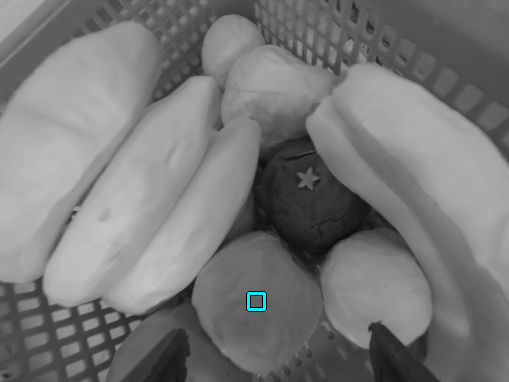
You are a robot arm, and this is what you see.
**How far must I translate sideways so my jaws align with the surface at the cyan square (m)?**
0.007 meters to the left.

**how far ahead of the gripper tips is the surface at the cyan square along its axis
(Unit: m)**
0.020 meters.

